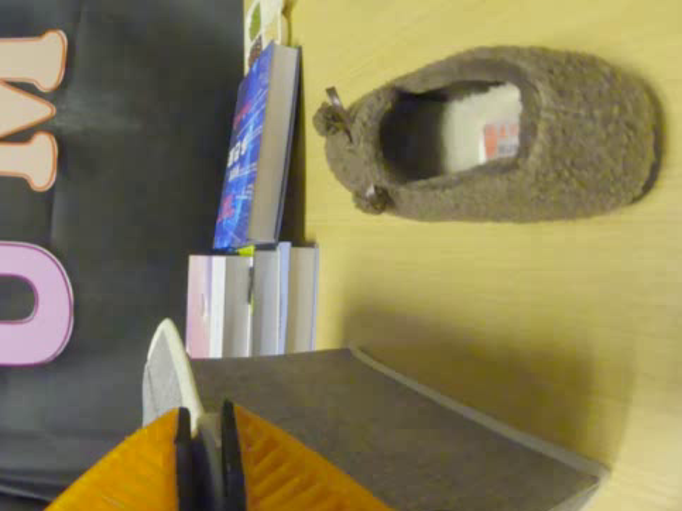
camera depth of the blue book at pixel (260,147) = 477 millimeters.
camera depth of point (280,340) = 461 millimeters.
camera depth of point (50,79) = 694 millimeters.
